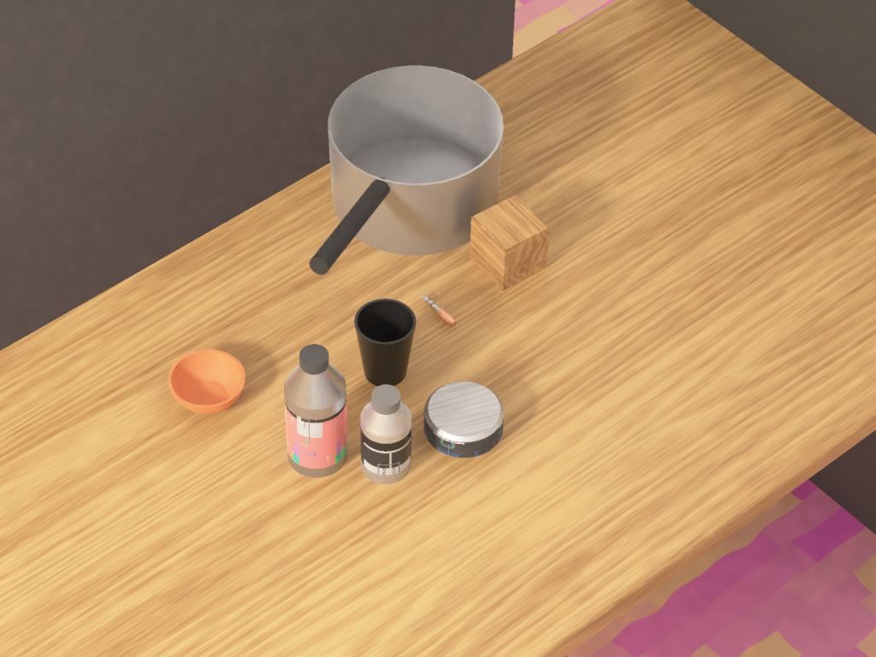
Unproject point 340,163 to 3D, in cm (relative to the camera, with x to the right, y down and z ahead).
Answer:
(-10.9, -18.5, 273.4)

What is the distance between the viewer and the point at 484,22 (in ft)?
11.218

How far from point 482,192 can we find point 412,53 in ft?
2.097

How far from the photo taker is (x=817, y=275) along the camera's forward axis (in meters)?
2.770

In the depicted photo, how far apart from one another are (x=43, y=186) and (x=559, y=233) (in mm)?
656

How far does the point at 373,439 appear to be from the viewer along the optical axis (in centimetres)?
250.6

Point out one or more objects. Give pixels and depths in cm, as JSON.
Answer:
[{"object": "pot", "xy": [411, 147], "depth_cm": 289.6}, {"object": "block", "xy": [509, 242], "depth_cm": 270.4}]

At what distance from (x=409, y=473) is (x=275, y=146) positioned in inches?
32.42

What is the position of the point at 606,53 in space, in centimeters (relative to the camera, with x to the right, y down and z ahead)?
(21.0, -34.2, 302.2)

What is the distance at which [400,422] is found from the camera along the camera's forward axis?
2.500 meters

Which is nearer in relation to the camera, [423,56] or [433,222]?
[433,222]

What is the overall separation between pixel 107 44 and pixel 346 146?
0.323 m

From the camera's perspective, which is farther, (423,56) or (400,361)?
(423,56)

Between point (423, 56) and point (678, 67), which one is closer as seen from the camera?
point (678, 67)

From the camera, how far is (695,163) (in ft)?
9.484

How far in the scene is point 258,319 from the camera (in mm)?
2711

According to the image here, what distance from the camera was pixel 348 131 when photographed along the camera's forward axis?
284.3cm

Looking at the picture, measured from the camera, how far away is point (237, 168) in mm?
3234
